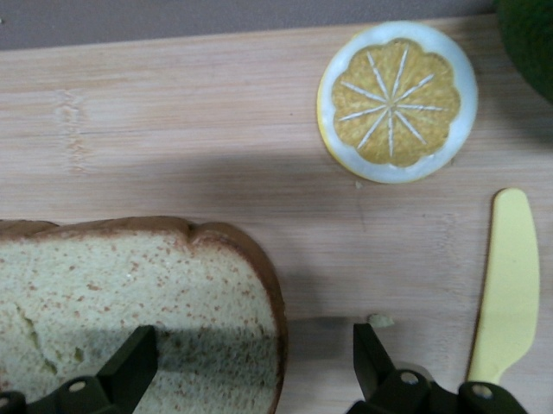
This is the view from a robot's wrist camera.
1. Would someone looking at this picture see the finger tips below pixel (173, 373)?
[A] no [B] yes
A
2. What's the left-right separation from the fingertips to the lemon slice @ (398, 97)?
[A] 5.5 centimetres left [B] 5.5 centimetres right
B
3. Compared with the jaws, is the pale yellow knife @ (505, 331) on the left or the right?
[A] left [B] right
B
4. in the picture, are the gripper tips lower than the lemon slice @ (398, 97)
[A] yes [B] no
A
